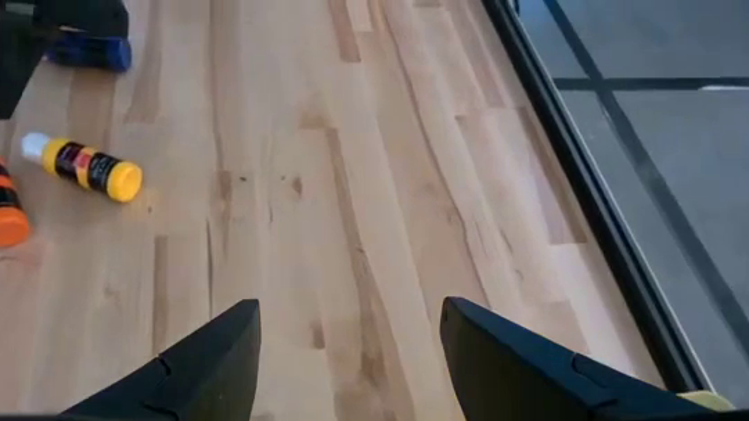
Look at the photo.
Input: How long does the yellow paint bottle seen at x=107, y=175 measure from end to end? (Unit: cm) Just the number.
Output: 11
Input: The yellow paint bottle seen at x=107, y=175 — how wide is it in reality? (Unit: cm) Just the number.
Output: 3
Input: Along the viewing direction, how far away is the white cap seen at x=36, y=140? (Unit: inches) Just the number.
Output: 15
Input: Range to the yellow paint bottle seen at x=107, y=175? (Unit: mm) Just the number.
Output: 371
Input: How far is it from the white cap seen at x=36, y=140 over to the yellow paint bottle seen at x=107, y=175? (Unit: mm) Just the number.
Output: 78
